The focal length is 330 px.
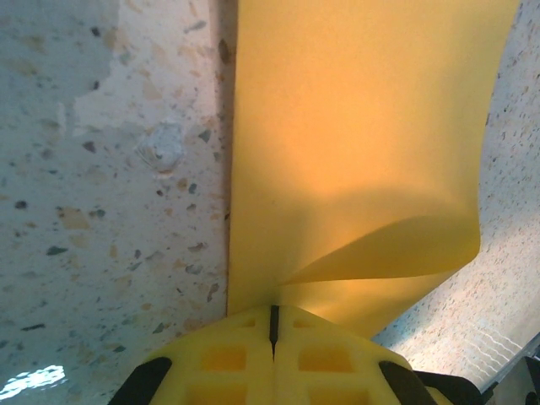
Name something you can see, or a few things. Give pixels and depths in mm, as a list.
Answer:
- paper (354, 126): 83 mm

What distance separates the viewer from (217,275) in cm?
7.6

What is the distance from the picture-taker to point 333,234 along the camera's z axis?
96mm

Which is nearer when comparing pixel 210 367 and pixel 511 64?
pixel 210 367

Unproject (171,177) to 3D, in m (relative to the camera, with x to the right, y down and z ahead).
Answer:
(-0.018, -0.005, 0.061)

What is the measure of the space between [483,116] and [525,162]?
0.071 meters

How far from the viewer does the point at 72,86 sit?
0.152 feet

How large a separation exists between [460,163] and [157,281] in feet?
0.379

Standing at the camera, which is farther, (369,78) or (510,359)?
(510,359)

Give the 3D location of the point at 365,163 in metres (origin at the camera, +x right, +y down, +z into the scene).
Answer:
(0.027, -0.011, 0.092)

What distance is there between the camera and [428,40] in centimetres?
8.7

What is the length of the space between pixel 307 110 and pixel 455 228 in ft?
0.356

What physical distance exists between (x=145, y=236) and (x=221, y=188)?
1.7 centimetres

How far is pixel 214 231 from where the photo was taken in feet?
0.233

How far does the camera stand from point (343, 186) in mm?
90

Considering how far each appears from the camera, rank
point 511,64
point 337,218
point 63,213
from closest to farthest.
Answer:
point 63,213, point 337,218, point 511,64

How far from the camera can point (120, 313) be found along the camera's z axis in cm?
6.6

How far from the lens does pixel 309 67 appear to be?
0.224ft
